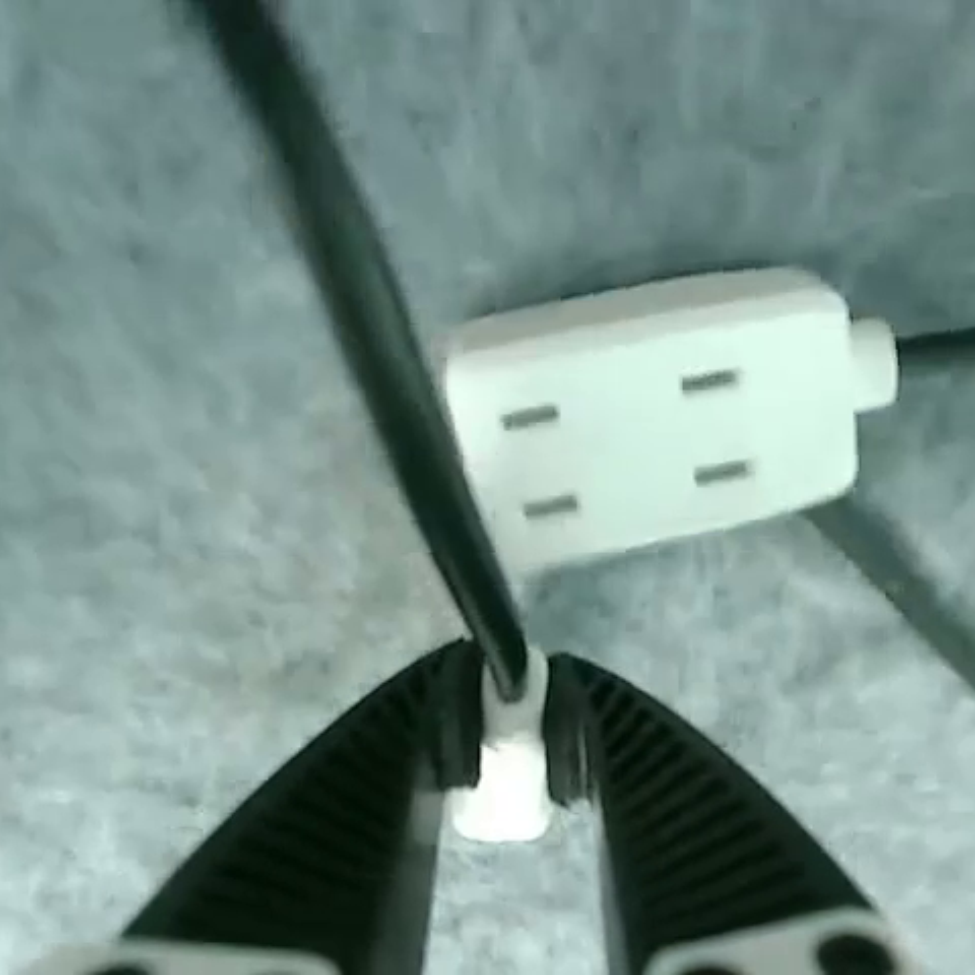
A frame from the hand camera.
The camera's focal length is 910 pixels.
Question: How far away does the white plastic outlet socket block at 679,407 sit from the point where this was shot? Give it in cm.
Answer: ~11.0 centimeters

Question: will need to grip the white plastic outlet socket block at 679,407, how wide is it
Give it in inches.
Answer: ~1.3 inches

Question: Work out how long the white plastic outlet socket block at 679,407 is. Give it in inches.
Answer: ~2.2 inches

